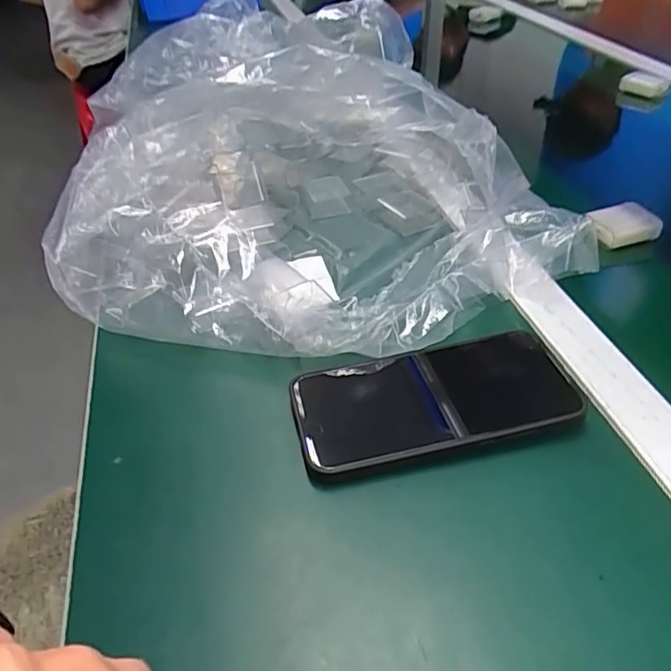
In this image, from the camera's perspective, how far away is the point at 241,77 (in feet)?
1.556

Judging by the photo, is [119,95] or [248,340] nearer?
[248,340]

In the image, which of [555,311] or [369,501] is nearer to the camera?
[369,501]

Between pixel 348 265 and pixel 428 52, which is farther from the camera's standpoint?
pixel 428 52

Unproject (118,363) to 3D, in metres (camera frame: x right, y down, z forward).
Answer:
(-0.151, 0.020, 0.412)

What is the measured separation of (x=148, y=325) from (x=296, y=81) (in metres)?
0.225

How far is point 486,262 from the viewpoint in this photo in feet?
1.432

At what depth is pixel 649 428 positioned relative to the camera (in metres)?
0.337

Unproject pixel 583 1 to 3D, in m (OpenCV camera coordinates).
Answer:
(0.465, -0.628, 1.108)

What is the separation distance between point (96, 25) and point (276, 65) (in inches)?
74.97

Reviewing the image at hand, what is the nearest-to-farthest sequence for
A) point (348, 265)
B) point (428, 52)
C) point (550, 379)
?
1. point (550, 379)
2. point (348, 265)
3. point (428, 52)

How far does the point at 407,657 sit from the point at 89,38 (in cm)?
221.5

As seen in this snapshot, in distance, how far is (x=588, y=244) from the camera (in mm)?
426

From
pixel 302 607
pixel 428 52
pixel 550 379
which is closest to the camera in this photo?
pixel 302 607

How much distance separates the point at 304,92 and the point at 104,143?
0.527 feet

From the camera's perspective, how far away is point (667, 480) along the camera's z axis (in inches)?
12.14

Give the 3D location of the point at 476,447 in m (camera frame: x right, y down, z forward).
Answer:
(0.077, 0.061, 0.322)

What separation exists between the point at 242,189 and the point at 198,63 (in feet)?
0.373

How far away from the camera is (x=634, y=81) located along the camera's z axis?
2.484ft

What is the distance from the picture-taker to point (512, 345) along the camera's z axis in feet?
1.226

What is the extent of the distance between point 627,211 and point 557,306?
0.157m

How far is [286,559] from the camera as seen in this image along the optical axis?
1.015 ft

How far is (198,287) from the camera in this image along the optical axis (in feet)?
1.417
